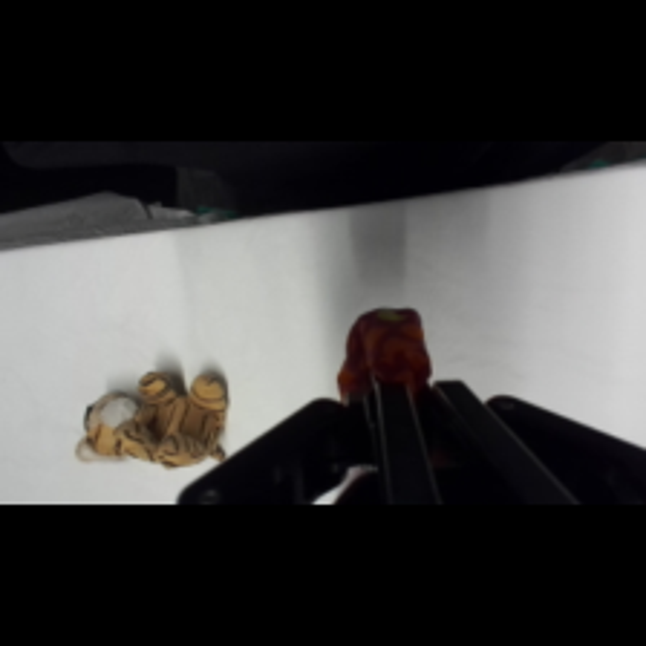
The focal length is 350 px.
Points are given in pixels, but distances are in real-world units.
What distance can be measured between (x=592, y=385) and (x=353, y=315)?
222 mm

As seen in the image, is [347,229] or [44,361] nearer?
[347,229]

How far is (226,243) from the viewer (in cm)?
32.0

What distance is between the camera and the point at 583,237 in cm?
28.8

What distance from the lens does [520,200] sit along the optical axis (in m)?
0.287

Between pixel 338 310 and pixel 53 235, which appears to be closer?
pixel 338 310

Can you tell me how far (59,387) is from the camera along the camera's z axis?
372 mm

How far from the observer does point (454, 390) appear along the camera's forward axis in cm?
11.0

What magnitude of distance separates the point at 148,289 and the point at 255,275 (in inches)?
4.24

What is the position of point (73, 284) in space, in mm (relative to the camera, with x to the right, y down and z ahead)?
(-248, -43, 345)

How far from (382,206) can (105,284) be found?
0.900ft

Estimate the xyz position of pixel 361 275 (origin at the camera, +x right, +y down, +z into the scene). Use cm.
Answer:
(3.4, -4.7, 31.3)

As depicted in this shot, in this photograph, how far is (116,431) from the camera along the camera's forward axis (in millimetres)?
280

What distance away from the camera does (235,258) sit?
0.322 m

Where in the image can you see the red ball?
[387,341]

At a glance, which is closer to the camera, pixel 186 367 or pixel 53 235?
pixel 186 367

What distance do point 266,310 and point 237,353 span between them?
0.053 metres

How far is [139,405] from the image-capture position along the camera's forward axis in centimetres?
34.4
